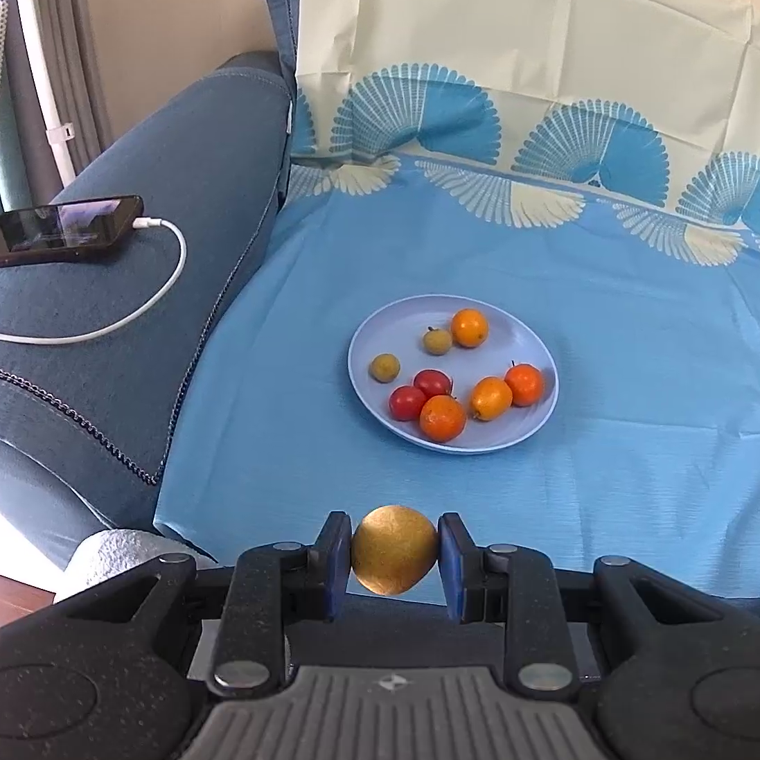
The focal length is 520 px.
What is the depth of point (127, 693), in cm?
5.2
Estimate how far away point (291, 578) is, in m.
0.10
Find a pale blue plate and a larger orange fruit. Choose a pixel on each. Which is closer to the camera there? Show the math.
Pale blue plate: pixel (394, 329), depth ≈ 50.9 cm
Larger orange fruit: pixel (440, 416), depth ≈ 42.2 cm
Comparison: 42.2 < 50.9
Closer to the camera: larger orange fruit
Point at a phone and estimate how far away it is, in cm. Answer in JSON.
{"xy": [66, 232], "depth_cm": 33.0}
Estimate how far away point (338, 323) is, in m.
0.52
